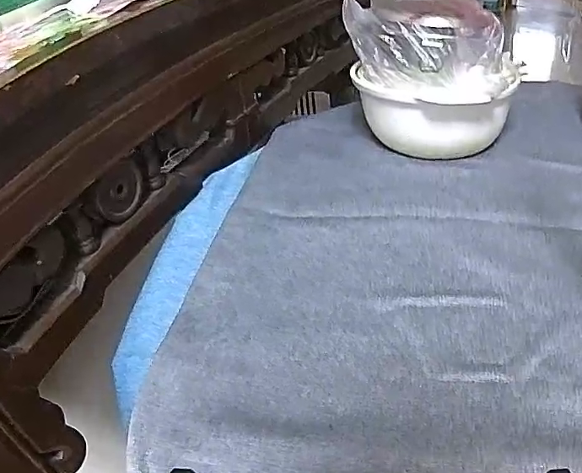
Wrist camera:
- Of the two, the surface at (363, 242) and the surface at (239, 142), which is closest to the camera?
1: the surface at (363, 242) 2: the surface at (239, 142)
- 1
- If you stretched a string from the surface at (165, 295) straight to the surface at (239, 142), how long would it be?
1: 56.2 centimeters 2: 26.6 centimeters 3: 38.7 centimeters
- 2
- For this image, determine the depth of the surface at (25, 53).
1: 20.2 centimeters 2: 38.7 centimeters
- 2
- The surface at (112, 298) — depth?
1: 9.7 centimeters 2: 46.8 centimeters 3: 21.3 centimeters
- 2
- The surface at (467, 315) closer than the surface at (165, 295)?
1: Yes 2: No
- 1
- How long would a straight line from the surface at (363, 242) to the surface at (289, 321) be?
1: 18.9 centimeters 2: 5.7 centimeters 3: 10.4 centimeters 4: 34.3 centimeters
- 3
- Please report the distance between the lens and the surface at (289, 321).
1: 22.1 centimeters 2: 13.2 centimeters 3: 36.9 centimeters
- 3
- Can you measure the surface at (467, 315) to the surface at (25, 53)?
1: 27.6 centimeters 2: 96.4 centimeters 3: 63.5 centimeters 4: 41.9 centimeters
- 4
